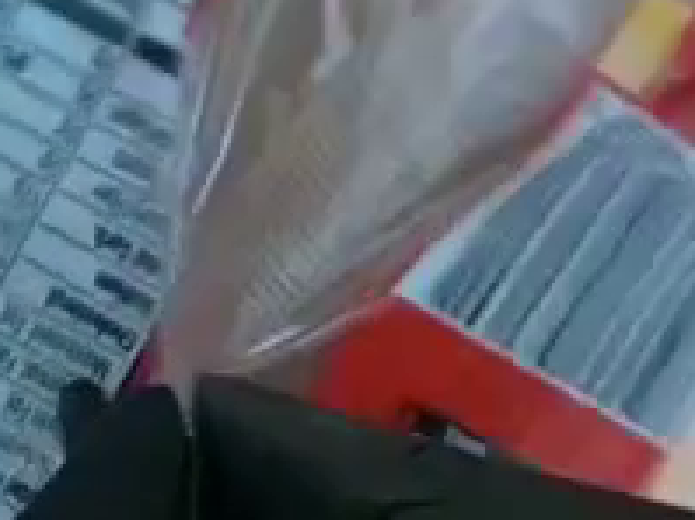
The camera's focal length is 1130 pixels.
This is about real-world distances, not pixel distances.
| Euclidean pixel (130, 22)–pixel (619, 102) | 0.058m |
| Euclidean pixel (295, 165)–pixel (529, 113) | 0.027m |
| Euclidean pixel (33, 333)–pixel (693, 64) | 0.084m |
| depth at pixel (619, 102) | 0.141m |
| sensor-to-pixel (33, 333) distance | 0.136m |
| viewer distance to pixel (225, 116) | 0.135m |
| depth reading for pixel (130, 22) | 0.133m |
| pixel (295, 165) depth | 0.135m |
